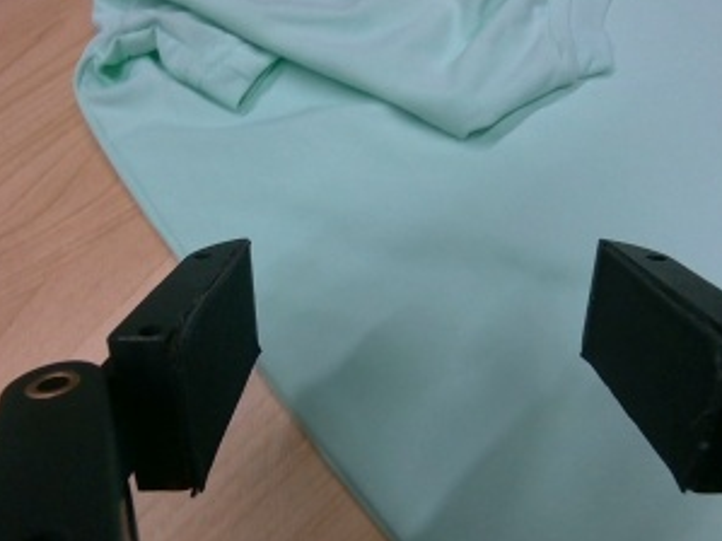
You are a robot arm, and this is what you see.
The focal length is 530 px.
**Question:** Who's closer to the camera, the point at column 271, row 472 or the point at column 240, row 109?
**Answer:** The point at column 271, row 472

**Question:** How far off is the point at column 568, row 105 from whoever took this picture?
**Answer:** ~15.7 cm

**Question:** I'd like the distance from the camera to the point at column 464, row 513.
**Answer:** ~11.0 cm

**Question:** For this image, determine the depth of the point at column 271, row 177.
**Answer:** ~15.3 cm

**Question:** please estimate depth for the point at column 479, row 237
**Answer:** ~12.6 cm

